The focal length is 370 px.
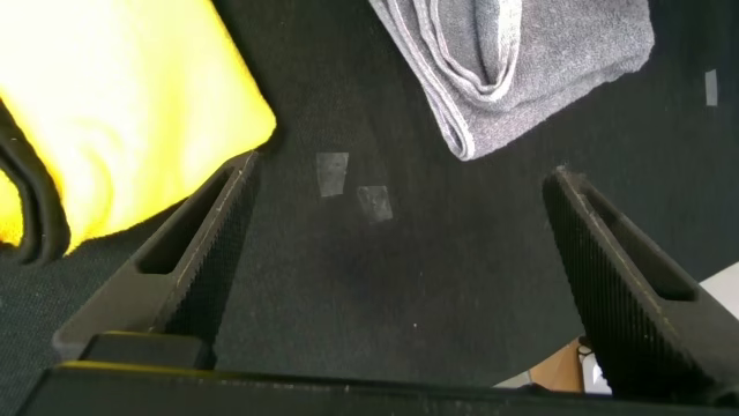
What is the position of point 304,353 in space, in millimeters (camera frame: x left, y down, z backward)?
(39, 99, -251)

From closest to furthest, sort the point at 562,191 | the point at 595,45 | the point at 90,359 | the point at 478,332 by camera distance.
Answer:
the point at 90,359 → the point at 562,191 → the point at 595,45 → the point at 478,332

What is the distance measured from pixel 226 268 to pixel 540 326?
28.4cm

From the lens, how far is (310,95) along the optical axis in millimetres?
236

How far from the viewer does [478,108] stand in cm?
24.1

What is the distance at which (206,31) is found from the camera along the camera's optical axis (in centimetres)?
18.2

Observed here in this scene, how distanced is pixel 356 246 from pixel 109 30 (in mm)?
175

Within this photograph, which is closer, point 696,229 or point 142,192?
point 142,192

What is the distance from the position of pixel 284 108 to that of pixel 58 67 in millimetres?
111

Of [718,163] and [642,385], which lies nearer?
[642,385]

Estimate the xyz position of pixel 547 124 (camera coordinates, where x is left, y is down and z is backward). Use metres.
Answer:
(-0.142, -0.063, -0.285)

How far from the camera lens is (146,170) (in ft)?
0.56

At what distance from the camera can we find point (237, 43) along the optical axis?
0.731 ft

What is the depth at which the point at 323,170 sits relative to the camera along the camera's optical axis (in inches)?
9.56

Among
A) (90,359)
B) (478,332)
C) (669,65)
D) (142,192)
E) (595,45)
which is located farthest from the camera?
(669,65)

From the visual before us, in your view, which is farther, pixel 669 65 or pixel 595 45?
pixel 669 65

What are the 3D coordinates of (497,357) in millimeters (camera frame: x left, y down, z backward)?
(-106, 119, -292)

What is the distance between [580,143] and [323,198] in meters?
0.21

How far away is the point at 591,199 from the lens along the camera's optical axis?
10.3cm

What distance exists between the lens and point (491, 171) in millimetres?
276

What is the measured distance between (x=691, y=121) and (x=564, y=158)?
13.8cm

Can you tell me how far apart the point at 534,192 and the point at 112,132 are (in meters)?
0.27

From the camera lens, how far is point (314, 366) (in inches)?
10.00
